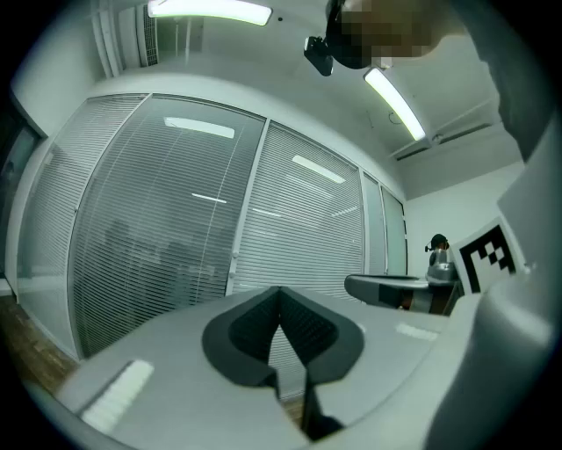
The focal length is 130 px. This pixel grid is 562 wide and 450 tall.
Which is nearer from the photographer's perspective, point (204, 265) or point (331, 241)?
point (204, 265)

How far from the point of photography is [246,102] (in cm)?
101.8

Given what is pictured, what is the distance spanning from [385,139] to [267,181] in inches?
134.09

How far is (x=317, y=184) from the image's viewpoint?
110.3 centimetres

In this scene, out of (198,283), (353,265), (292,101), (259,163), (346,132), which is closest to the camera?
(198,283)

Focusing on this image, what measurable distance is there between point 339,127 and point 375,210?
1.295 metres

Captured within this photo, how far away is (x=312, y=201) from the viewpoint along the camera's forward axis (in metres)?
1.030

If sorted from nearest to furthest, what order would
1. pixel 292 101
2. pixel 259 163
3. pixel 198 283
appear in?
pixel 198 283
pixel 259 163
pixel 292 101

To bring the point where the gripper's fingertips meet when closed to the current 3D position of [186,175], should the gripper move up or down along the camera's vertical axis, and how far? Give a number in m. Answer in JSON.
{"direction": "up", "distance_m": 0.349}

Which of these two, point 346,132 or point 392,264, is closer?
point 392,264

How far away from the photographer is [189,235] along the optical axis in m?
0.630

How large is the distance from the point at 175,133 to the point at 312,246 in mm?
1296

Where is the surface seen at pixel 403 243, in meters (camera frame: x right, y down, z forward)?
(1.943, 0.317, 1.641)

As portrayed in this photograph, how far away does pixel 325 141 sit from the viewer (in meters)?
1.331

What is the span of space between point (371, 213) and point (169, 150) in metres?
1.931

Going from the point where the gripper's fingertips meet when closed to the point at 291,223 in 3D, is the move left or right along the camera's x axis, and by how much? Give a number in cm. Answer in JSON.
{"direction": "right", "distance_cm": 7.1}

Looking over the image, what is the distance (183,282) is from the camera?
1.845 ft

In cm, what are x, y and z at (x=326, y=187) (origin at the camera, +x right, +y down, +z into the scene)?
(41.1, -32.7, 113.5)

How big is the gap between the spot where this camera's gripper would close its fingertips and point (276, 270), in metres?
0.720

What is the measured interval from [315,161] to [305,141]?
24.0 cm

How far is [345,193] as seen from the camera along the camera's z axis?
48.51 inches

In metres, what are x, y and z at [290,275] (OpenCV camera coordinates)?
(0.062, 0.333, 0.817)

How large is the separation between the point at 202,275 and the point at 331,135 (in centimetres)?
192.0

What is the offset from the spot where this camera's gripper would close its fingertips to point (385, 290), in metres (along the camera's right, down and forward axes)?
(0.097, 0.013, -0.006)

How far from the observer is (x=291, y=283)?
808 millimetres

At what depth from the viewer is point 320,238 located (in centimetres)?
97.9

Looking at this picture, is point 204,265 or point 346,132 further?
point 346,132
